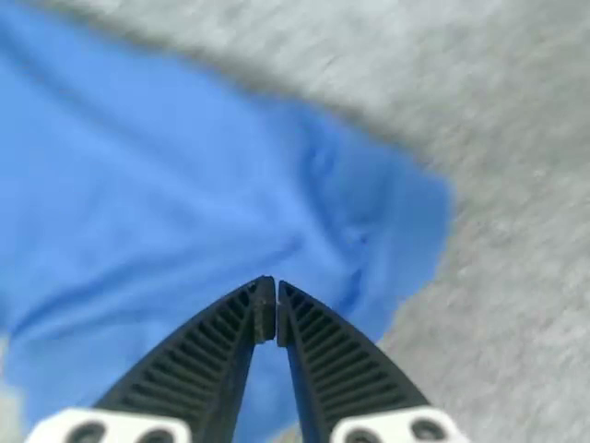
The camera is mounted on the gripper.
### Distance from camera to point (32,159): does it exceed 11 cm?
Yes.

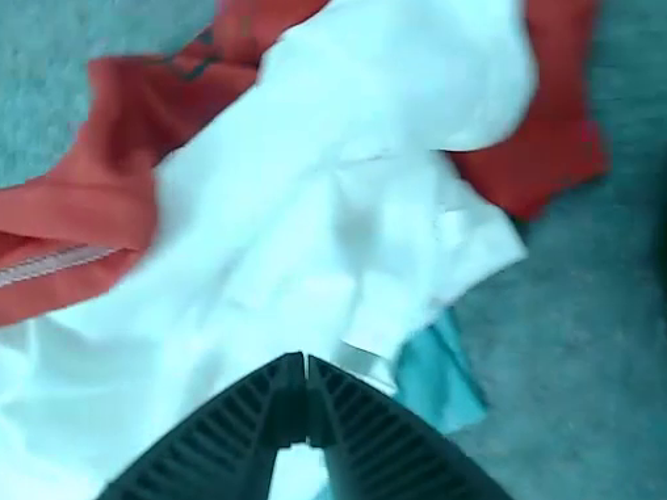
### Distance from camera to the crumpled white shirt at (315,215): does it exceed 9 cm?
Yes.

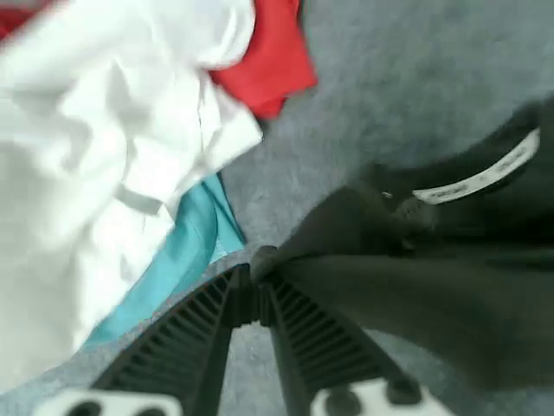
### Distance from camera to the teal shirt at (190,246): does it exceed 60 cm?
No.

